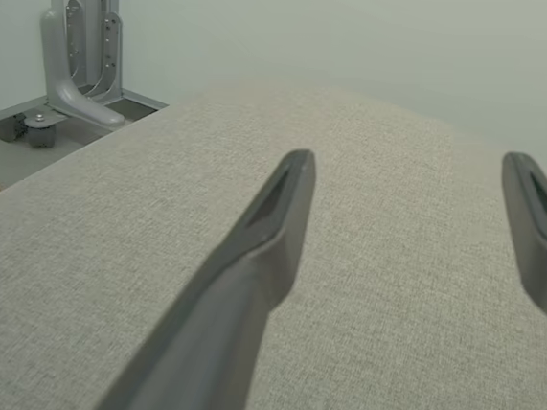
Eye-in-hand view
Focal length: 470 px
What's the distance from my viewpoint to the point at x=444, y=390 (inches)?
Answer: 9.5 in
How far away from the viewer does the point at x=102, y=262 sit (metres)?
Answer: 0.299 m
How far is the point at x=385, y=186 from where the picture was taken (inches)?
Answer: 14.7 in
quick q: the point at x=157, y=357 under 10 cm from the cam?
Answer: Yes
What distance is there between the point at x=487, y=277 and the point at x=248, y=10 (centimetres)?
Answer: 74.3 cm
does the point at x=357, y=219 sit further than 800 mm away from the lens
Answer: No
